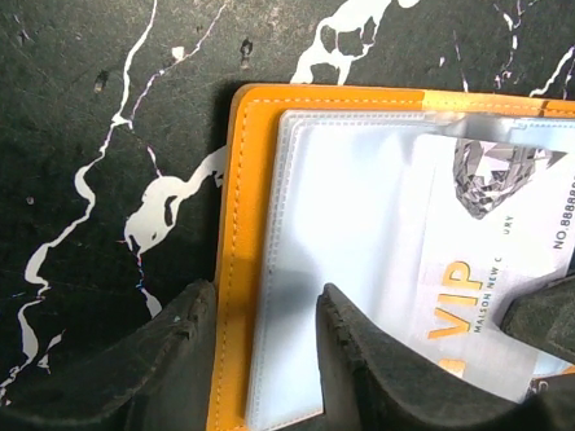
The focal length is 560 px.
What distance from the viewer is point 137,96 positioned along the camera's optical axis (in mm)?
124

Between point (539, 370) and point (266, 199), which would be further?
point (539, 370)

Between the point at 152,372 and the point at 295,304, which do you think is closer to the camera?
the point at 152,372

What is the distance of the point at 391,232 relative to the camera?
0.527 ft

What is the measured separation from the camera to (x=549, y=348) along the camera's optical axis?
0.165 m

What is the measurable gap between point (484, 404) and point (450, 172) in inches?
3.83

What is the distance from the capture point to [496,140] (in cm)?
16.6

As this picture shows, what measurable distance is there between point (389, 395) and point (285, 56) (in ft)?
0.290

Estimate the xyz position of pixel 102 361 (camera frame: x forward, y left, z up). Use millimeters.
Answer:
(90, 30, -24)

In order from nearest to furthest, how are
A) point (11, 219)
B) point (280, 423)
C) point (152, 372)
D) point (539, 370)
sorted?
point (152, 372) < point (11, 219) < point (280, 423) < point (539, 370)

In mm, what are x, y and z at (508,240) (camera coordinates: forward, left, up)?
(164, -64, -7)

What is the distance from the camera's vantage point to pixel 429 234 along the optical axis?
16.5 cm

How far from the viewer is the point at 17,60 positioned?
0.363 ft

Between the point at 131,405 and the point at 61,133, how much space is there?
0.071m

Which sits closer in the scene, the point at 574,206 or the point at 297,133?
the point at 297,133

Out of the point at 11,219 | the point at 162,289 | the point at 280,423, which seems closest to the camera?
the point at 11,219

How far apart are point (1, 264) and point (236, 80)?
6.8cm

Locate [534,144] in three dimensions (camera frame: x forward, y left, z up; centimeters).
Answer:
(17.2, -7.5, 2.2)

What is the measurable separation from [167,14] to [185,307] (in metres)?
0.063

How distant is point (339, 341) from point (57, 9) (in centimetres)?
8.5

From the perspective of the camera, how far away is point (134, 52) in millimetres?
120

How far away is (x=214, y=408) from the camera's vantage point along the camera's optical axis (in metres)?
0.158

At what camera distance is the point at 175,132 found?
0.428 feet
